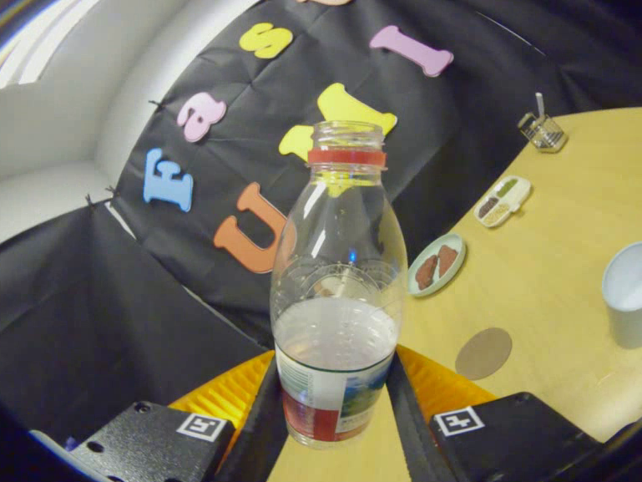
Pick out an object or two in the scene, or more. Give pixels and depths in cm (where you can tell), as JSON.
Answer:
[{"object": "wooden table", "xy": [588, 184]}, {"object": "coaster", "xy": [482, 352], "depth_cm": 31.0}, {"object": "cup", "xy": [639, 291]}, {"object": "bottle", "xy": [339, 283], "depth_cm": 9.1}]

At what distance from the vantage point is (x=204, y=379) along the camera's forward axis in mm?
831

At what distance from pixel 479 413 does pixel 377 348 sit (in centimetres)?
5.0

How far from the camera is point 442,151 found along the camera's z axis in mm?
758

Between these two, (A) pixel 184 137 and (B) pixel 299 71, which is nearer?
(B) pixel 299 71

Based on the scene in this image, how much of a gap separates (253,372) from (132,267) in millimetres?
1232

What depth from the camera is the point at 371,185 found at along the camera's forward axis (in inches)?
3.70

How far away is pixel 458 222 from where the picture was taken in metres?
0.734

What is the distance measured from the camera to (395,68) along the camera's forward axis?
74.9 centimetres

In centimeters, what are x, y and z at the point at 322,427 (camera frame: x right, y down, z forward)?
(0.0, 10.7, 10.6)

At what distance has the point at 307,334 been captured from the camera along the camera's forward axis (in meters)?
0.094

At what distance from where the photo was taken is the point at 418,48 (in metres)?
0.694

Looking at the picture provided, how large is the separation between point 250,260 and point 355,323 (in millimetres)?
961

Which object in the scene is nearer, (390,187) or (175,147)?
(390,187)

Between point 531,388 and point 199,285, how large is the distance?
117.1cm

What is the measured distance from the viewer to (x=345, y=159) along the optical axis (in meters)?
0.089

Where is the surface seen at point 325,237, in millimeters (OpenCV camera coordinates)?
(1, -1, 92)

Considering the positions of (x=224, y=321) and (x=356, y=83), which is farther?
(x=224, y=321)
